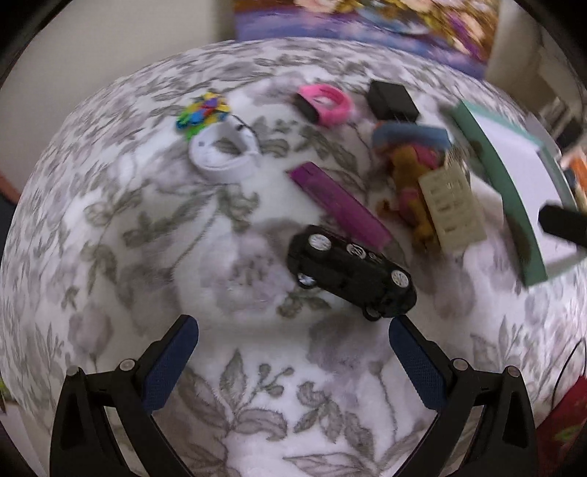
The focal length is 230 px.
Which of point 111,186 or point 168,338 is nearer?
point 168,338

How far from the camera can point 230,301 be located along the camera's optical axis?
5.11 inches

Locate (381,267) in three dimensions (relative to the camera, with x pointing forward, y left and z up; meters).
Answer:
(0.105, -0.044, -0.008)

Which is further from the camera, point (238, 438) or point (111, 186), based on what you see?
point (111, 186)

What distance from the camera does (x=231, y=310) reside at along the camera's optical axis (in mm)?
128

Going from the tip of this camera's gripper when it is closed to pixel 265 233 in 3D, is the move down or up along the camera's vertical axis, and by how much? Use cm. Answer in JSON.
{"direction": "up", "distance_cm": 4.7}

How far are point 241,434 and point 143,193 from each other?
0.196 meters

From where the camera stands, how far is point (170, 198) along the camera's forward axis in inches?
6.13

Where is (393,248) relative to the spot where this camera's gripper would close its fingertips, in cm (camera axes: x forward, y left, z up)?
(1.0, -6.8, 3.7)

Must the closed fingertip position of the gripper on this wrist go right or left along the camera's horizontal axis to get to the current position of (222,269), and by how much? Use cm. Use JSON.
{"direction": "left", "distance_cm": 4.4}

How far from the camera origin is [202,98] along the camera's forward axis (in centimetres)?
15.6

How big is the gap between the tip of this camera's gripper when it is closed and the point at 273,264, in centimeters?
3.0

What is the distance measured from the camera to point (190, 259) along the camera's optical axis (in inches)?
5.47

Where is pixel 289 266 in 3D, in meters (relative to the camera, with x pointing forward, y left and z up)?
(0.131, 0.002, -0.008)

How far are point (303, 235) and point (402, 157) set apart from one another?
0.088 metres

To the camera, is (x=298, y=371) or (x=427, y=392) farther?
(x=298, y=371)

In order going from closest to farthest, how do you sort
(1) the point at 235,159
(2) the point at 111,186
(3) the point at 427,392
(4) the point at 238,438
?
(3) the point at 427,392 < (4) the point at 238,438 < (1) the point at 235,159 < (2) the point at 111,186

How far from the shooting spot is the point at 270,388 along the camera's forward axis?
112 mm

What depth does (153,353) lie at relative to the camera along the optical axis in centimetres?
6.9

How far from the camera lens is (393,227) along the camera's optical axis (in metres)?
0.146

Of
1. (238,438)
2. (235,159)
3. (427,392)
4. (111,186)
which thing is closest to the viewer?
(427,392)

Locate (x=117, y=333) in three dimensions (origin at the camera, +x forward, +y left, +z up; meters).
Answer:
(0.119, 0.128, -0.060)

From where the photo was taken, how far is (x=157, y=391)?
0.198 feet

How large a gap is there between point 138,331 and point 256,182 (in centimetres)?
13.8

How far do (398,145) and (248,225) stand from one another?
0.126 meters

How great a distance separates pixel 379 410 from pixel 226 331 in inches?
4.20

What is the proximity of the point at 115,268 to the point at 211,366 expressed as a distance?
0.353ft
